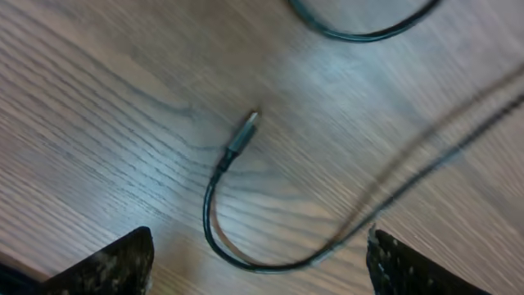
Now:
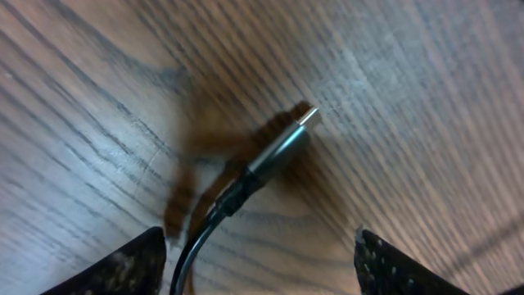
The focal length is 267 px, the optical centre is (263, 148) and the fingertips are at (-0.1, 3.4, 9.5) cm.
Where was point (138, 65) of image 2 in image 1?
[169, 107]
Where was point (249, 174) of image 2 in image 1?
[231, 150]
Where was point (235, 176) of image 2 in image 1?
[226, 153]
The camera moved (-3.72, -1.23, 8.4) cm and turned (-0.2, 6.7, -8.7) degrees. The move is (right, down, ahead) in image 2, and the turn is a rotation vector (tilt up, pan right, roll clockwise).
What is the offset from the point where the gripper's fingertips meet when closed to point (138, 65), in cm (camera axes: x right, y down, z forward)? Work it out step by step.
Match in image 1: (169, 107)
Lens distortion: small
Without the rotation = (169, 107) rotated by (0.2, -6.7, 8.7) degrees = (140, 87)
Shift in y = 87 − 65 = 22 px
Pixels from centre = 87 − 148 = -61 px
Depth = (focal length × move down − pixels from centre × move ahead) ÷ shift = (267 × (-1.23) − (-61) × 8.4) ÷ 22 = (-328.41 − (-512.4)) ÷ 22 = 183.99 ÷ 22 = 8.4 cm
Right of the camera = (x − centre x) × depth ÷ focal length = (138 − 263) × 8.4 ÷ 267 = -3.9 cm
Down from the camera = (y − centre y) × depth ÷ focal length = (65 − 148) × 8.4 ÷ 267 = -2.6 cm
From the fingertips = (right, down, depth) − fingertips = (-3.9, -2.6, 8.4) − (-0.1, 3.4, 9.5) = (-3.8, -6.0, -1.1) cm
Is that point where the fingertips would close? no
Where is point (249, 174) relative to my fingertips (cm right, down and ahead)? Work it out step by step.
Match in image 1: (231, 150)
Lens distortion: small
Without the rotation = (231, 150) rotated by (0.2, -6.7, 8.7) degrees = (199, 142)
Shift in x = 199 − 249 = -50 px
Pixels from centre = 199 − 263 = -64 px
Depth = (focal length × move right − pixels from centre × move ahead) ÷ shift = (267 × (-3.72) − (-64) × 8.4) ÷ (-50) = (-993.24 − (-537.6)) ÷ (-50) = -455.64 ÷ (-50) = 9.1 cm
Right of the camera = (x − centre x) × depth ÷ focal length = (249 − 263) × 9.1 ÷ 267 = -0.5 cm
Down from the camera = (y − centre y) × depth ÷ focal length = (174 − 148) × 9.1 ÷ 267 = 0.9 cm
From the fingertips = (right, down, depth) − fingertips = (-0.5, 0.9, 9.1) − (-0.1, 3.4, 9.5) = (-0.4, -2.5, -0.4) cm
Is that point where the fingertips would close? no
